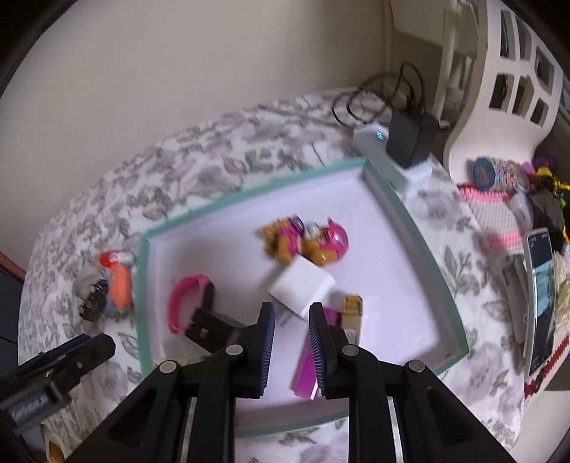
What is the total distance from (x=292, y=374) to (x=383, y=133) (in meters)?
0.305

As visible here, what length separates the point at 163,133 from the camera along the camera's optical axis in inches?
15.53

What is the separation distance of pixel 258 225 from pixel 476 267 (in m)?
0.255

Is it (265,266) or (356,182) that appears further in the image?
(356,182)

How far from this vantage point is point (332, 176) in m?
0.240

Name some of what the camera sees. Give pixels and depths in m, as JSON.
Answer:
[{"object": "purple lighter", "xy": [305, 367], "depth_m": 0.162}]

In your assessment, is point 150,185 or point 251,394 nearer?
point 251,394

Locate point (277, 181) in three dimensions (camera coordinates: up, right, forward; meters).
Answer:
(0.076, -0.013, 0.230)

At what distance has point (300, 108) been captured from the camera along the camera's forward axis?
352 millimetres

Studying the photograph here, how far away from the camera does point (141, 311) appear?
19.1 cm

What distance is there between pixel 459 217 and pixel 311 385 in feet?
0.817

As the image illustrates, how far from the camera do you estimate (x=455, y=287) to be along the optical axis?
176 millimetres

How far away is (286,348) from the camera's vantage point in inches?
7.05

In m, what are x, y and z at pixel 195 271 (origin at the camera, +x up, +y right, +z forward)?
(-0.023, -0.104, 0.227)

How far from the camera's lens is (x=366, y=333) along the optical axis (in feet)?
0.570

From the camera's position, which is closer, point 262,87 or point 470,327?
point 470,327

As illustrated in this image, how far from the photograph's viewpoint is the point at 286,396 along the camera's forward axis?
0.159 meters

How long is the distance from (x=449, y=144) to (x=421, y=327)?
0.822 feet
